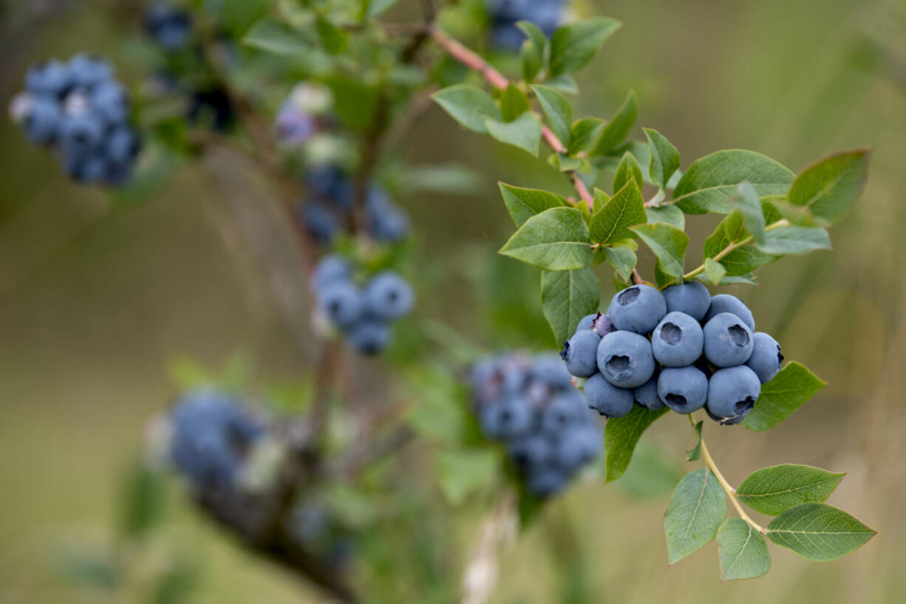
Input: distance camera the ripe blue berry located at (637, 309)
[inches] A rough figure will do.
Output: around 11 in
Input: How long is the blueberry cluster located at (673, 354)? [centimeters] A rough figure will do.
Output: around 6 cm
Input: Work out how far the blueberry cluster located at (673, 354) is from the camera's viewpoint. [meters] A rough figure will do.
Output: around 0.28 m
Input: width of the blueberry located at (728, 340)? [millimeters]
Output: around 14 mm
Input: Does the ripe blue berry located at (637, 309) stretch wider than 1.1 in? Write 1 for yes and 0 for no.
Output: 0
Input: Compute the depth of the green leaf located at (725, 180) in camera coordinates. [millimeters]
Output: around 304 mm
